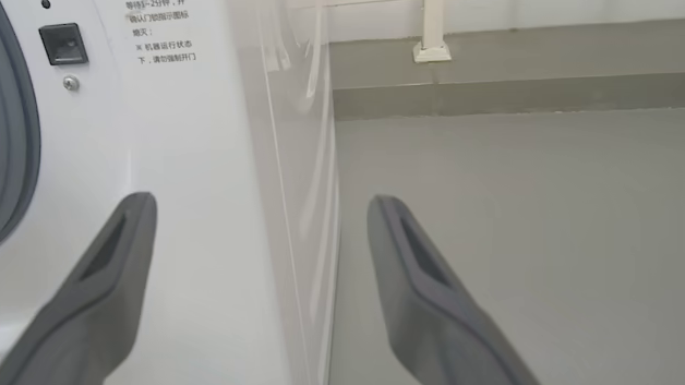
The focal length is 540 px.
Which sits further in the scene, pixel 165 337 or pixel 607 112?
pixel 607 112

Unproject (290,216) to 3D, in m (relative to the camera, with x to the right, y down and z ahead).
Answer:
(-0.037, 0.016, 0.365)

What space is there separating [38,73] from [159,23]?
9.4 cm

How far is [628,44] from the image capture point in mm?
1206

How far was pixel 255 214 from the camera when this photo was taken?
0.975 ft

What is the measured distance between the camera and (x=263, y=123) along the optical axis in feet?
0.947

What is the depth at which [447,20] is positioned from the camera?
128.9cm

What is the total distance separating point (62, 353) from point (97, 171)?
10.53 inches

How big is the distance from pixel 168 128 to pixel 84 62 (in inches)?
2.33

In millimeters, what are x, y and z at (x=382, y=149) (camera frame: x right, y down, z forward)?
(70, -83, 1063)

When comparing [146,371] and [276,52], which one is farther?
[146,371]

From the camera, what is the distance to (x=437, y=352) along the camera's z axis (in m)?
0.079

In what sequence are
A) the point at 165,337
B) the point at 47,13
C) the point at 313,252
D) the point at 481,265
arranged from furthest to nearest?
the point at 481,265 → the point at 313,252 → the point at 165,337 → the point at 47,13

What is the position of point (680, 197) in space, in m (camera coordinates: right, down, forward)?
(0.496, 0.006, 0.895)

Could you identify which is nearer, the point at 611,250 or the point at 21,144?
the point at 21,144

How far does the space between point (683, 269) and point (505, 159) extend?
1.060ft

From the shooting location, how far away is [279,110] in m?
0.326

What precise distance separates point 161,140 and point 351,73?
954 millimetres

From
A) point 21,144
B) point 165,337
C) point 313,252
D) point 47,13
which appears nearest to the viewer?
point 47,13

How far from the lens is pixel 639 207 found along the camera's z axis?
0.883 m

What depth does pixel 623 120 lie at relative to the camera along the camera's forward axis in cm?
109.5

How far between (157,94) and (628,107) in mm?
1074

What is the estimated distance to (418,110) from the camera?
1156 mm
